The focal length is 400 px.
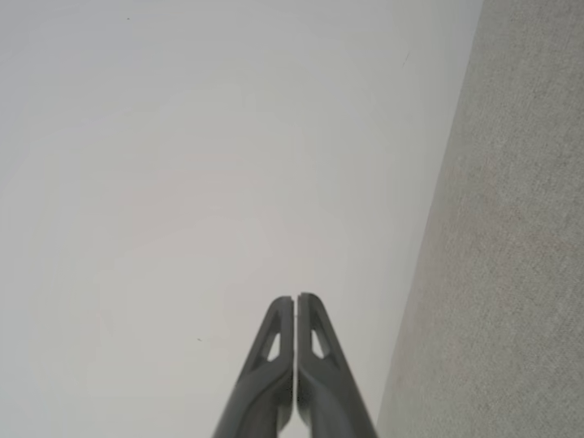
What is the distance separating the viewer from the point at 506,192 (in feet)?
0.858

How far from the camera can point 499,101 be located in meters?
0.286

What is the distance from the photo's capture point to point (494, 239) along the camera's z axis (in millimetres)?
274

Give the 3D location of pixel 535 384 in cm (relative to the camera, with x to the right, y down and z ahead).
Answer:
(13.4, 9.1, 21.6)

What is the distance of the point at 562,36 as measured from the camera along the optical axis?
219 mm

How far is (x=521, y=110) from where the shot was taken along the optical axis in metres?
0.254

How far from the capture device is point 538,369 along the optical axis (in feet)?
0.702

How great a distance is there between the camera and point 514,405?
0.235 metres

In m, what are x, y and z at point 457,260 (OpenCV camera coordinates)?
(0.138, 0.035, 0.333)

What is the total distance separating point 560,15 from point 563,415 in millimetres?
212

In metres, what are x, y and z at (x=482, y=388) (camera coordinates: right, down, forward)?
(0.133, 0.118, 0.274)

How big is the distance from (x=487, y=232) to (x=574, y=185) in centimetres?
8.8

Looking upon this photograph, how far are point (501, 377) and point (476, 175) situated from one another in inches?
5.84

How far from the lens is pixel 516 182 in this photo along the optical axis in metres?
0.251

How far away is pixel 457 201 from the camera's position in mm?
347
